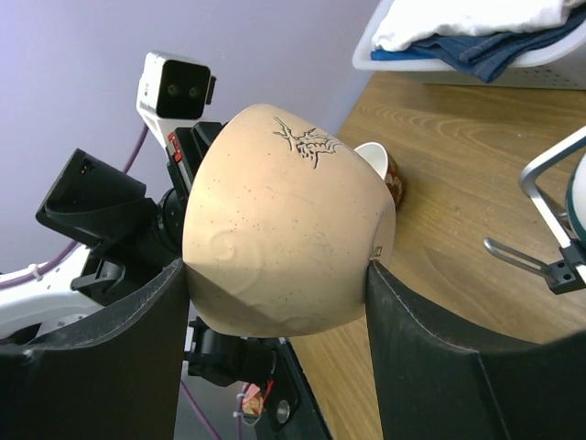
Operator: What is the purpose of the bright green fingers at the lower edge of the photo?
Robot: The fingers at the lower edge are black rather than bright green, and they appear to be gripping a rounded object.
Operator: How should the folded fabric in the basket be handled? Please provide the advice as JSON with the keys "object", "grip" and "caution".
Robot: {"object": "folded fabric", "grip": "support the stack from beneath", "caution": "lift slowly so that the folds do not come undone"}
Operator: Determine the physical width of the beige bowl at (284, 238). Measure in inches. Tell me briefly.
Robot: Roughly 3.3 in.
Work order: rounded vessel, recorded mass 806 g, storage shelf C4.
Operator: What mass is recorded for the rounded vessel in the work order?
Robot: 806 g
Operator: Estimate the distance between the camera and the beige bowl at (284, 238). Measure in inches. Tell me briefly.
Robot: Around 4.8 in.
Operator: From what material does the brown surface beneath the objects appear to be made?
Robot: Wood or a wood-look material
